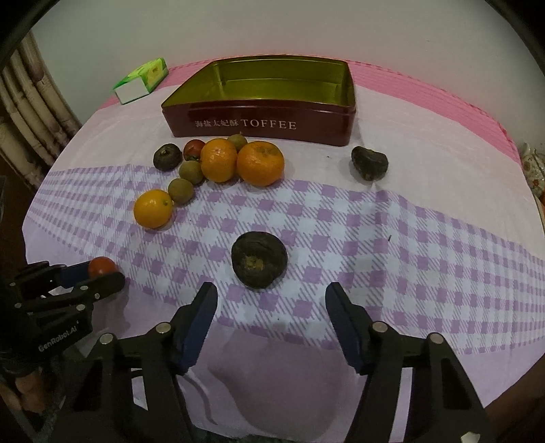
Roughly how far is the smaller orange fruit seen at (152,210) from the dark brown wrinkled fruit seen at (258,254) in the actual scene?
approximately 10.1 cm
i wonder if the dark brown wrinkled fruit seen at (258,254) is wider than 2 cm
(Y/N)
Y
